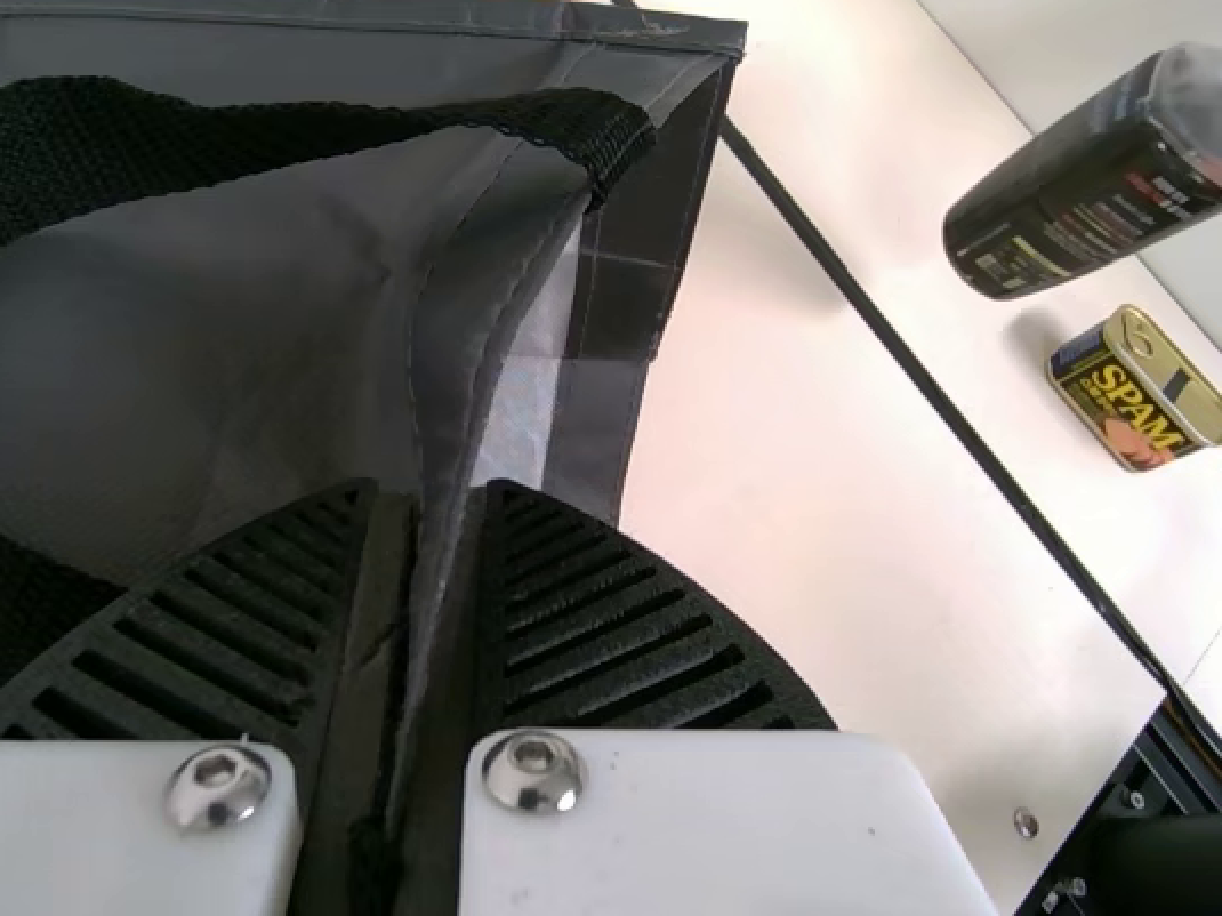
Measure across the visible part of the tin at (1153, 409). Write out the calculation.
Physical size: about 9.4 cm
Edge pixels: (1086, 331), (1190, 452)
Size in the image = sqrt((1190 - 1086)^2 + (452 - 331)^2) = 160 px
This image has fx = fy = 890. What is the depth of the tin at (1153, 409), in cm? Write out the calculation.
Distance = focal length * physical size / size in the image = 890 * 9.4 / 160 = 52.3 cm
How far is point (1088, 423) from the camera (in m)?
0.572
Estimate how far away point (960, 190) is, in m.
0.638
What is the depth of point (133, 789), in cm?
7.2
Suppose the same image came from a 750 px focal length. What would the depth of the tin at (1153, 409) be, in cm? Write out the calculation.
Distance = focal length * physical size / size in the image = 750 * 9.4 / 160 = 44.1 cm
